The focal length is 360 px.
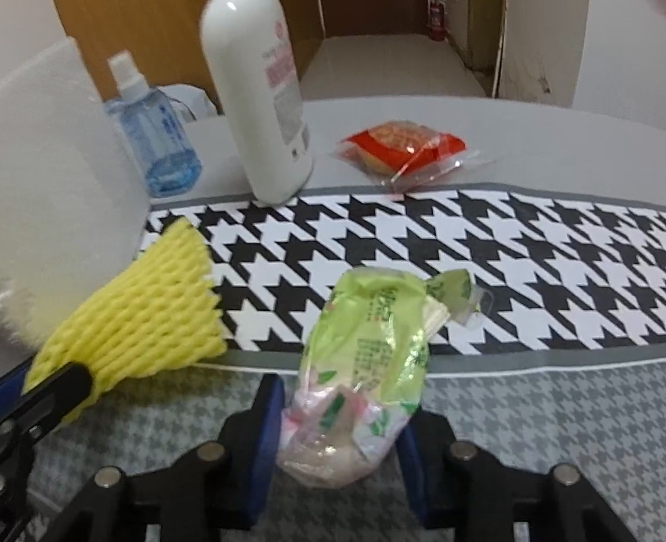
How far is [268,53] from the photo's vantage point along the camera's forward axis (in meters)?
0.168

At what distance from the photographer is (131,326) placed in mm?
128

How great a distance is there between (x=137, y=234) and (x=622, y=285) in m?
0.332

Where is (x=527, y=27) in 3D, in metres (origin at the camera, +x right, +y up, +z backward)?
(0.837, 1.079, -1.103)

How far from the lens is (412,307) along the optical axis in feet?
0.345

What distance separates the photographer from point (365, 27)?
9.610 feet

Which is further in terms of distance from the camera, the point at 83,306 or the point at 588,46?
the point at 588,46

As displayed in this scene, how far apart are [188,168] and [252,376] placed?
0.632 ft

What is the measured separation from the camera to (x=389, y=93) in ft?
6.548

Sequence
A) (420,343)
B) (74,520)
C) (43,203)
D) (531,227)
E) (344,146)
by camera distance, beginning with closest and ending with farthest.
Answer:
(74,520), (420,343), (43,203), (531,227), (344,146)

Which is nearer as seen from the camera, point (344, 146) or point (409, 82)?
point (344, 146)

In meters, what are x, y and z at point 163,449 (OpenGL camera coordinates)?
(-0.083, -0.086, -0.143)

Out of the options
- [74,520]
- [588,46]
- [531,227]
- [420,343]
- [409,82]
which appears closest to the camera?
[74,520]

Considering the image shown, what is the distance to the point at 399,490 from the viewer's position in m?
0.122

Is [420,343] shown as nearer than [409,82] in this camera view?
Yes

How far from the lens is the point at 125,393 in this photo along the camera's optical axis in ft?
0.540

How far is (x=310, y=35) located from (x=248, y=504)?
319.0cm

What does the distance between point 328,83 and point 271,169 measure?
233.5 cm

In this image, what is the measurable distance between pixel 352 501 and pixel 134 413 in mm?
121

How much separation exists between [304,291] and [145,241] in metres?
0.140

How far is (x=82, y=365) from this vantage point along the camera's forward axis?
0.395ft

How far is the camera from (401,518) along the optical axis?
0.114m

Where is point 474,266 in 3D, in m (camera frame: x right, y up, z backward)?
(0.079, 0.003, -0.187)
